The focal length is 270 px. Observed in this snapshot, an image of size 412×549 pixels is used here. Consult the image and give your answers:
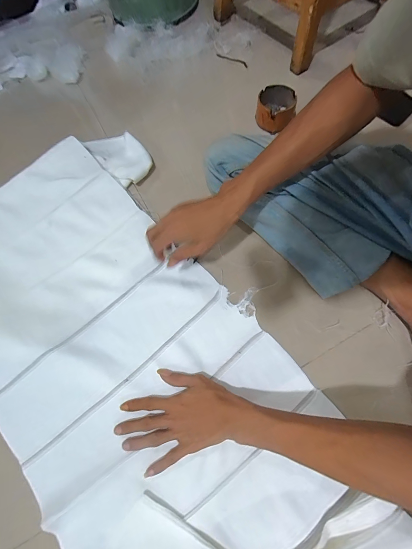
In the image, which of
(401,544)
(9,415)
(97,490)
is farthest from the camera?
(9,415)

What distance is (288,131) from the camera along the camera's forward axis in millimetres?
339

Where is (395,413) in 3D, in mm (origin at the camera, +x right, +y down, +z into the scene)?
(269, 197, 365)

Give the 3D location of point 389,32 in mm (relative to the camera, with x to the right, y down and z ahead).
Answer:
(183, -241, 258)

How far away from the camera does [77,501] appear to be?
0.37 metres

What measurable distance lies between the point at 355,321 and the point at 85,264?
1.554ft

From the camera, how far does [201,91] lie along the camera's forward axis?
27.26 inches

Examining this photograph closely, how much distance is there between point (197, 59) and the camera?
689 mm

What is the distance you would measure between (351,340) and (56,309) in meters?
0.48

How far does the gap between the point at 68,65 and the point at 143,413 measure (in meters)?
0.85

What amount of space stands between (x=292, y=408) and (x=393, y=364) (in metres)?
0.17

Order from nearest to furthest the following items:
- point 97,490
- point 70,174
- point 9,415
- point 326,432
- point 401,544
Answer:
point 326,432 < point 401,544 < point 97,490 < point 9,415 < point 70,174

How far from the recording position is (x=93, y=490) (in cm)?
37.3

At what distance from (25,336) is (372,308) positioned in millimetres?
571

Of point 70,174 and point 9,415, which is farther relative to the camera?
point 70,174

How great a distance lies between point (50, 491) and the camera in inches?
14.93

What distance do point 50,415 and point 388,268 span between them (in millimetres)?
571

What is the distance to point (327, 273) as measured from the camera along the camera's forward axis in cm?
42.2

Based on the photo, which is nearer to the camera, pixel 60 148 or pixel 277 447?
pixel 277 447

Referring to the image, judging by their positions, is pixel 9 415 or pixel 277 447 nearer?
pixel 277 447

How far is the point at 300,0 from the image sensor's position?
1.784ft

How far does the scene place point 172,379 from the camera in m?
0.40

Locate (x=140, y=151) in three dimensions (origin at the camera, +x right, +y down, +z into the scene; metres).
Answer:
(-0.132, -0.250, 0.548)
